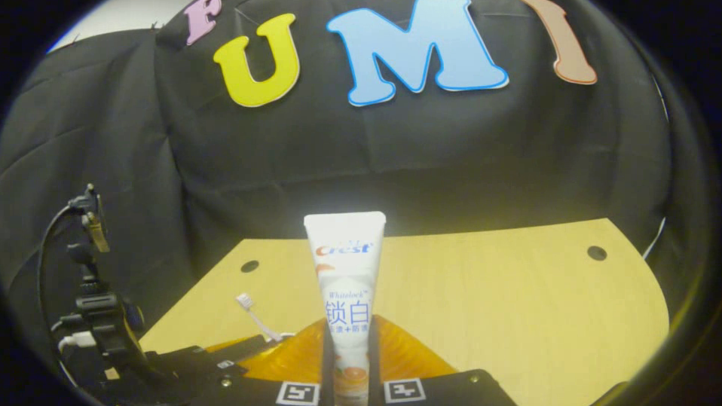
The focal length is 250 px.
The spot at pixel [158, 212] is at a depth of seventy-two centimetres.
Of the spot at pixel [242, 54] and the spot at pixel [188, 302], the camera is farther from the spot at pixel [242, 54].
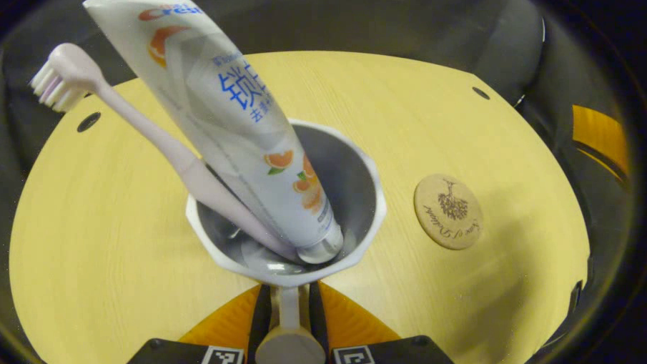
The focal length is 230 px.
The spot at pixel [383, 233] is at a depth of nineteen centimetres.
Of the spot at pixel [405, 64] and the spot at pixel [191, 241], the camera is farther from the spot at pixel [405, 64].
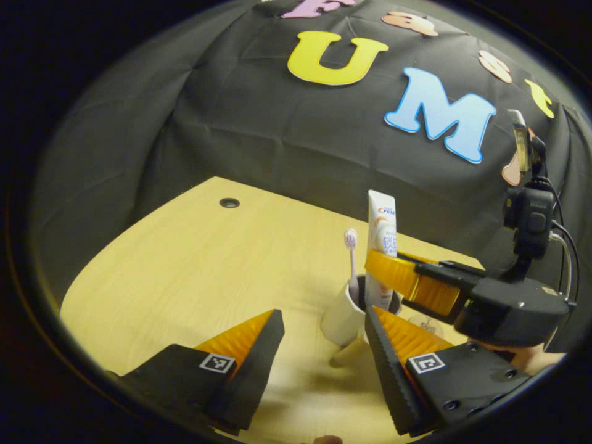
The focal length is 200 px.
The spot at pixel [311, 253] is at a depth of forty-four centimetres.
Of the spot at pixel [407, 139] and the spot at pixel [245, 148], the camera is farther from the spot at pixel [245, 148].
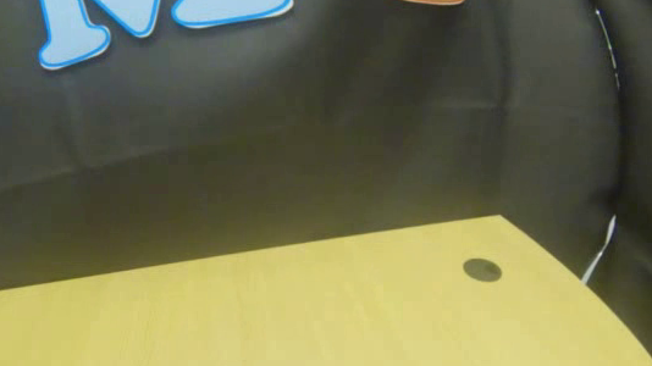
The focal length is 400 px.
The spot at pixel [352, 77] is at a depth of fifty-three centimetres.
